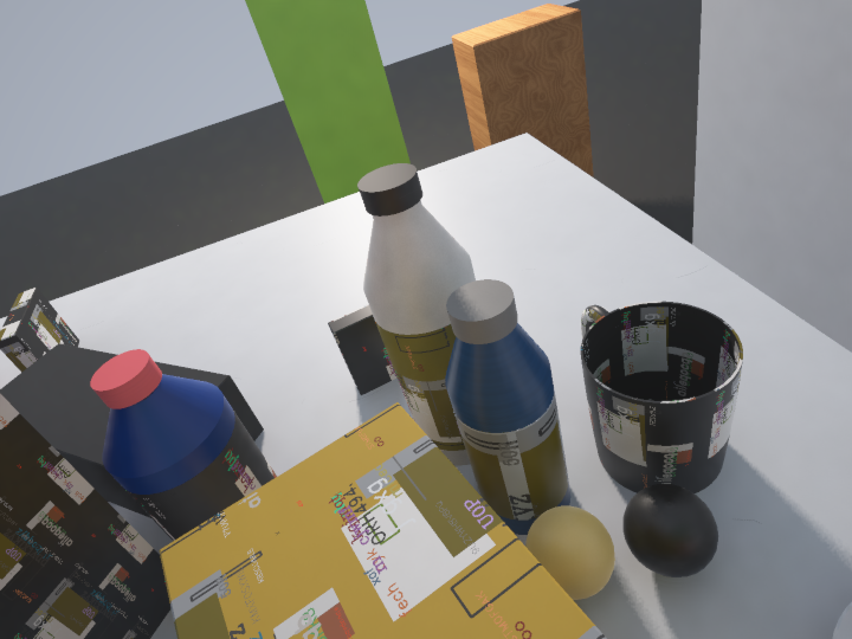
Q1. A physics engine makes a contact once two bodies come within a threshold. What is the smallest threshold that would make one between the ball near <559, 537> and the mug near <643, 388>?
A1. about 1.4 inches

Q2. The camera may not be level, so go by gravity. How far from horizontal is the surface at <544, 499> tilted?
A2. about 90 deg

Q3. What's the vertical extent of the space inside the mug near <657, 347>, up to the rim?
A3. about 3.0 inches

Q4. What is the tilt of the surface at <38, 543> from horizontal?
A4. about 90 deg

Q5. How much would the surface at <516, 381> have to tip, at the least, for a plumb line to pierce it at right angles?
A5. about 66 deg

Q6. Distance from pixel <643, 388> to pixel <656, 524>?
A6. about 4.4 inches

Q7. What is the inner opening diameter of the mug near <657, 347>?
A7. about 2.9 inches

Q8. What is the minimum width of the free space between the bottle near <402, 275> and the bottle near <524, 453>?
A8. about 0.5 inches

